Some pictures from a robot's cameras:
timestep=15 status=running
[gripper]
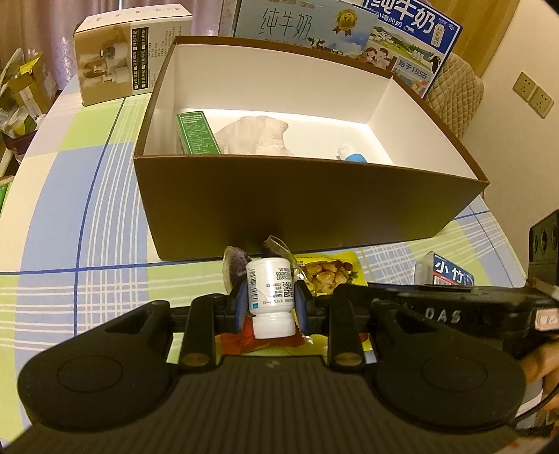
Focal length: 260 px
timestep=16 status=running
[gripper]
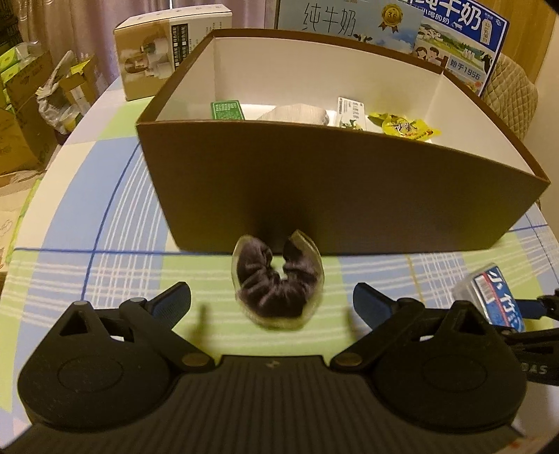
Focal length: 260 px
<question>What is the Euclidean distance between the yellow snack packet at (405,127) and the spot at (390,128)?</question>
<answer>Estimated: 24 mm.</answer>
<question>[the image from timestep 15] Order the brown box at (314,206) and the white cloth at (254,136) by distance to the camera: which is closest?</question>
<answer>I'd say the brown box.</answer>
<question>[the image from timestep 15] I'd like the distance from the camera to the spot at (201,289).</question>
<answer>Maybe 212 mm.</answer>
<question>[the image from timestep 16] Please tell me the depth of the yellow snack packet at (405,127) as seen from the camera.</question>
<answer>It's 308 mm away.</answer>
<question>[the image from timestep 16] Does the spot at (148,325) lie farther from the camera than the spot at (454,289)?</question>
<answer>no</answer>
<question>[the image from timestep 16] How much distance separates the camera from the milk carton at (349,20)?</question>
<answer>Roughly 324 mm from the viewpoint.</answer>
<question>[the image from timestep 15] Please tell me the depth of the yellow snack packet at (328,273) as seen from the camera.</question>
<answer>That's 238 mm.</answer>
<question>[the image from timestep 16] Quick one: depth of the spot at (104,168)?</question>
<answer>Roughly 258 mm.</answer>
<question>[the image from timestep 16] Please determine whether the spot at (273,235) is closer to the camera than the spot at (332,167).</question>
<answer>no</answer>
